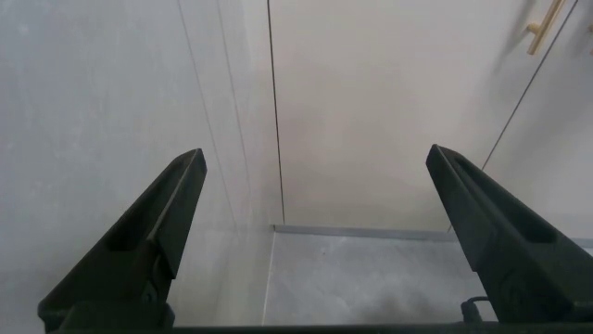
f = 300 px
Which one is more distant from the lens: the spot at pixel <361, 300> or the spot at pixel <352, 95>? spot at pixel <361, 300>
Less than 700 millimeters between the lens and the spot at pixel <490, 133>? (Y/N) Y
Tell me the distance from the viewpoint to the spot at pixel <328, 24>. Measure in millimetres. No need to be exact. 406
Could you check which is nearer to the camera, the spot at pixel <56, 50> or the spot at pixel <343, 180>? spot at pixel <56, 50>
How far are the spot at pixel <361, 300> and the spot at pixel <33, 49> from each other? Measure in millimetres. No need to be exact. 736
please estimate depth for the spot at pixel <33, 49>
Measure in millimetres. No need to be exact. 110
